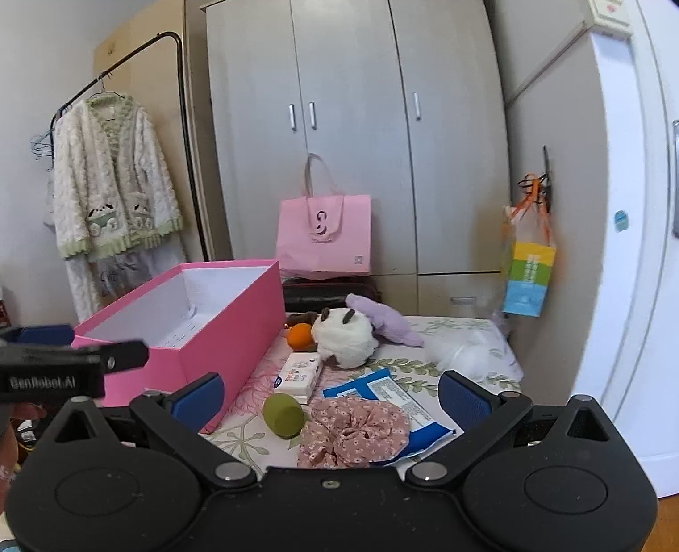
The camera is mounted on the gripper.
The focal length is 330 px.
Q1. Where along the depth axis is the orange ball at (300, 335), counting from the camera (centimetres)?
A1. Estimated at 45.3 cm.

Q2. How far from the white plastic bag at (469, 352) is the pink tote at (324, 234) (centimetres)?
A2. About 77.4 cm apart.

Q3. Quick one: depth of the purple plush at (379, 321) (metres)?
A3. 0.445 m from the camera.

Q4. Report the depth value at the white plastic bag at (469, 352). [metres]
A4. Roughly 0.362 m from the viewpoint.

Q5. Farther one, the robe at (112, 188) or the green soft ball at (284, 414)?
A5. The robe, by depth.

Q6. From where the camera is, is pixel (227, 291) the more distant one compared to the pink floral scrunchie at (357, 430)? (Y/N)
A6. Y

